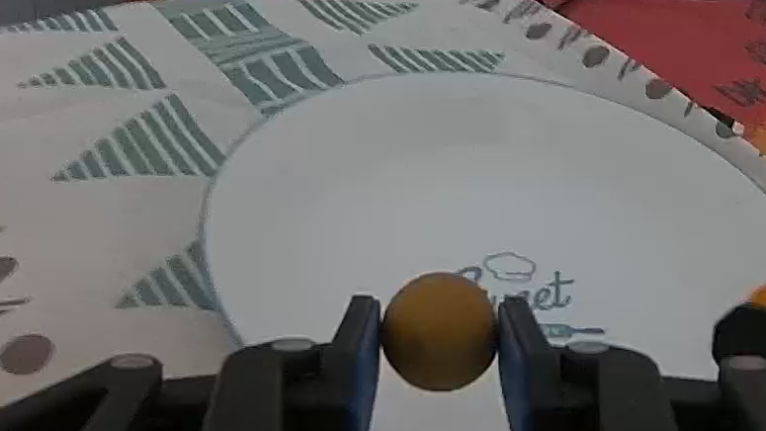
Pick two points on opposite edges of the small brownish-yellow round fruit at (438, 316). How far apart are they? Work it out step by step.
True size ≈ 2.3 cm
Opposite edges: (438, 273), (438, 391)
Apparent size = 391 − 273 = 118 px
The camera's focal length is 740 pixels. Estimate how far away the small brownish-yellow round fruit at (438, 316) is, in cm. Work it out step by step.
Distance = focal length × true size / apparent size = 740 × 2.3 / 118 = 14.4 cm
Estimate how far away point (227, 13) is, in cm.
42.8
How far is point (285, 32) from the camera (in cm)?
41.1
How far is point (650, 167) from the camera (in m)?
0.294
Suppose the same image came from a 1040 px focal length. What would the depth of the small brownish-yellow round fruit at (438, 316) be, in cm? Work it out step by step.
Distance = focal length × true size / apparent size = 1040 × 2.3 / 118 = 20.3 cm
